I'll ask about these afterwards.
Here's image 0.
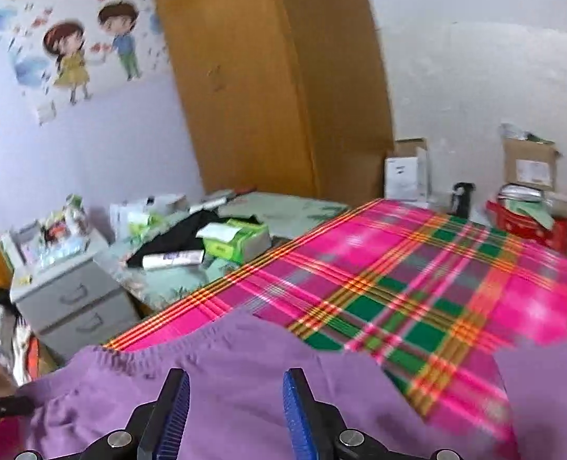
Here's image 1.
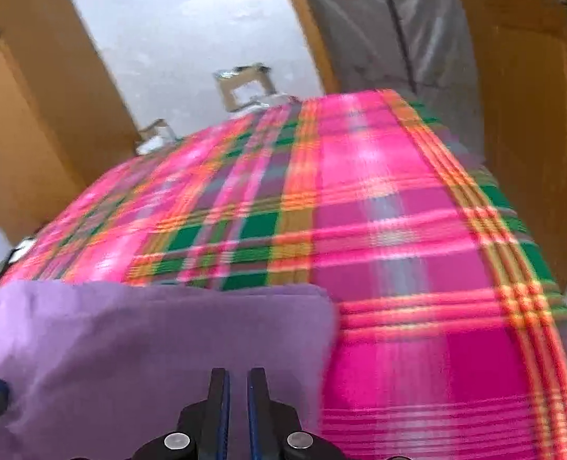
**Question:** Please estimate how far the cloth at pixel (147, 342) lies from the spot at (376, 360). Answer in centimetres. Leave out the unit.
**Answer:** 12.5

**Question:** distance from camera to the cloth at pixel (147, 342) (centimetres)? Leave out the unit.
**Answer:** 16.3

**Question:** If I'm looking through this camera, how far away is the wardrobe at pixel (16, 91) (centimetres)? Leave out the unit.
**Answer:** 85.7

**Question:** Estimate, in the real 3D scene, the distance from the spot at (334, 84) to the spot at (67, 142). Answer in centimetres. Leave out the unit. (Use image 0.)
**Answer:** 116.7

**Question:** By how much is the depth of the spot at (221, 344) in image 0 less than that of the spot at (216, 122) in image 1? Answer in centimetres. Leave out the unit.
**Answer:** 120.6

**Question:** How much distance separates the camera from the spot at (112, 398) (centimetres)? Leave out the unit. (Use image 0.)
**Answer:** 23.2

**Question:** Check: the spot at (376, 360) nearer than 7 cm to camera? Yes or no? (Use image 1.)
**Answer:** No.

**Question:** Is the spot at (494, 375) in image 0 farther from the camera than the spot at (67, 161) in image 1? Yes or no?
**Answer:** No.

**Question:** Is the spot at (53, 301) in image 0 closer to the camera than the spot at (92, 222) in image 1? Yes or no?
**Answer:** No.

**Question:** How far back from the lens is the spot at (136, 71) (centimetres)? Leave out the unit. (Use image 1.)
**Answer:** 136.5

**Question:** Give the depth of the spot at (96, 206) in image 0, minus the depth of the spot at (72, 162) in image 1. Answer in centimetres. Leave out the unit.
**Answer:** 26.6

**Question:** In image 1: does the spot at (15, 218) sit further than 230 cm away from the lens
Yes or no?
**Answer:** No.

